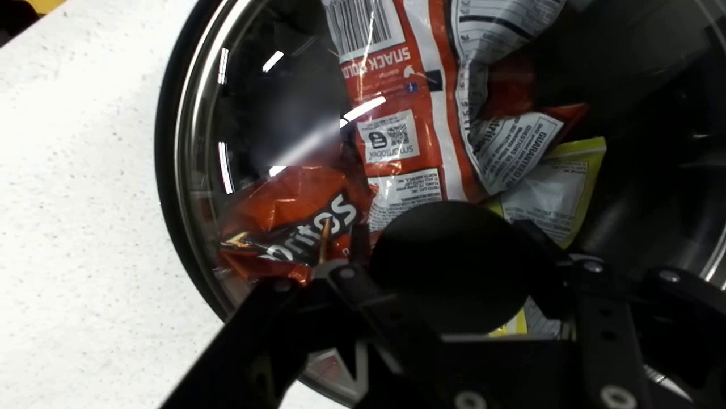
depth separation the spot at x=98, y=134 to the spot at x=36, y=337:
0.07 metres
the spot at x=45, y=348 to the round black knob located at x=448, y=262 depth separation:
0.20 metres
lens-to-spot at x=66, y=350 distance:
0.35 metres
the spot at x=129, y=83 distance from viewpoint:
0.26 metres
